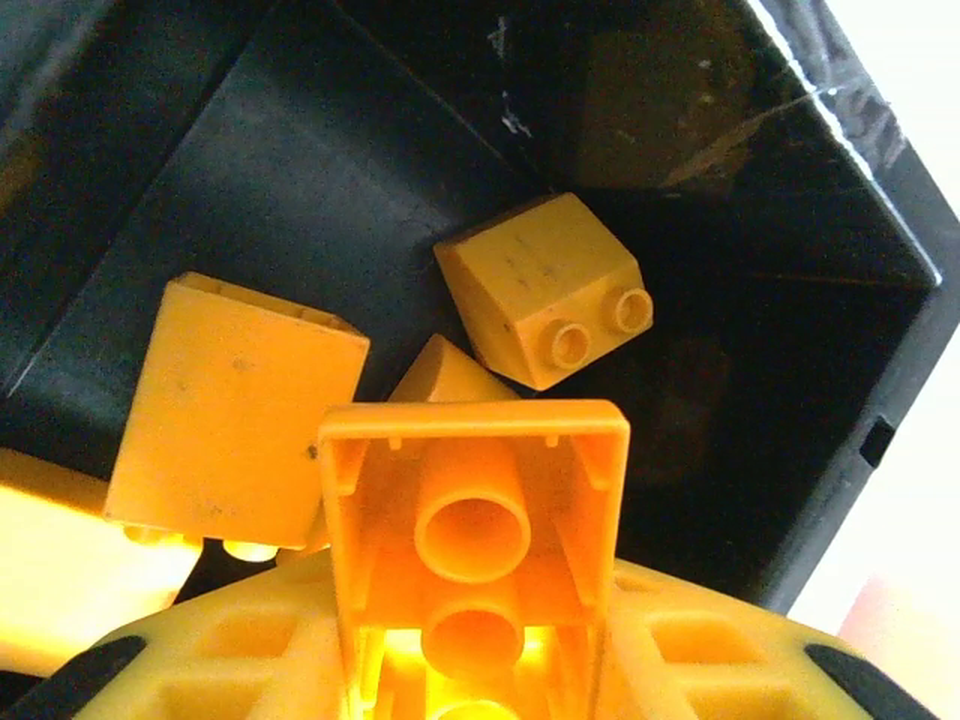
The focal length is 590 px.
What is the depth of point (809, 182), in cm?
9.0
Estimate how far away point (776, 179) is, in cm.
9.4
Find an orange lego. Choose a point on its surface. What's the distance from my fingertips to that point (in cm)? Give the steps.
Where the fingertips would meet: at (475, 580), depth ≈ 9.4 cm
Orange lego: at (545, 285), depth ≈ 11.6 cm
Forward = object depth - fingertip depth = 11.6 - 9.4 = 2.2 cm
Right of the fingertips ≈ 1.4 cm
Down from the fingertips ≈ -5.0 cm
Straight-line distance = sqrt(forward^2 + right^2 + down^2) = sqrt(2.2^2 + 1.4^2 + (-5.0)^2) = 5.6 cm
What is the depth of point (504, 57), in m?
0.10
